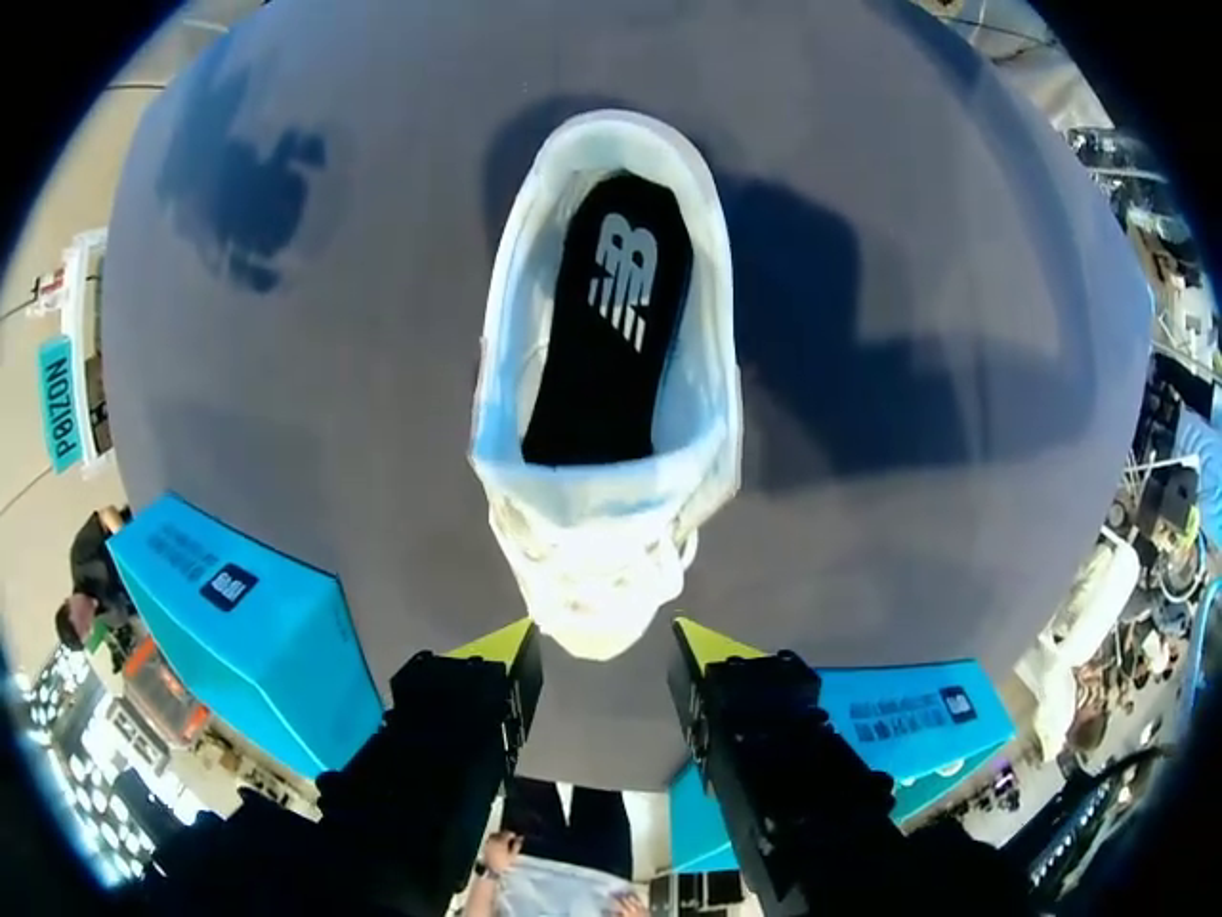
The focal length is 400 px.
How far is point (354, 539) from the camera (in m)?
0.29
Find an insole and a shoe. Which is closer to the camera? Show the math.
Insole: at (625, 266), depth ~ 16.0 cm
Shoe: at (608, 396), depth ~ 18.6 cm
Depths: 16.0 < 18.6
Closer to the camera: insole
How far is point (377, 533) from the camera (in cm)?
28.4
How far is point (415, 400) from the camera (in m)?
0.24
